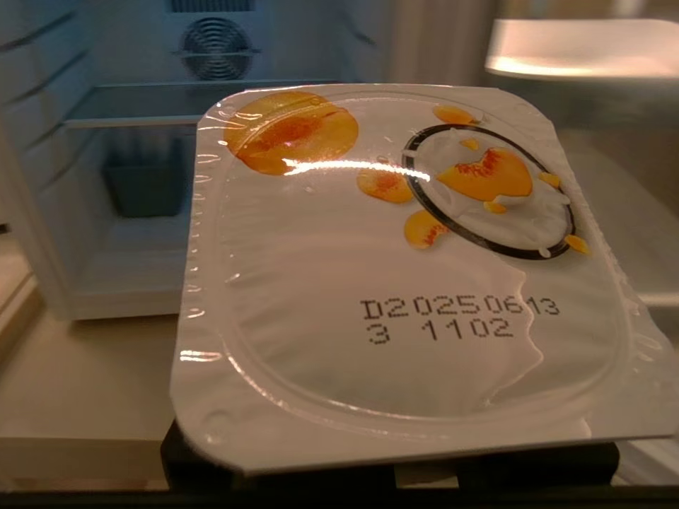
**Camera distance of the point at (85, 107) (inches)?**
Maybe 20.4 in.

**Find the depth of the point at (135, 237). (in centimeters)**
Roughly 56.2 cm.

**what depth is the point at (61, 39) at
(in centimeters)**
48.1 cm.

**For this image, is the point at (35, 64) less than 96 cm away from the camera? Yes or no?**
yes

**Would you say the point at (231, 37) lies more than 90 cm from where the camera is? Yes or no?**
no

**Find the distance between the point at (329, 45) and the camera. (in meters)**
The camera is 0.568 m from the point at (329, 45).

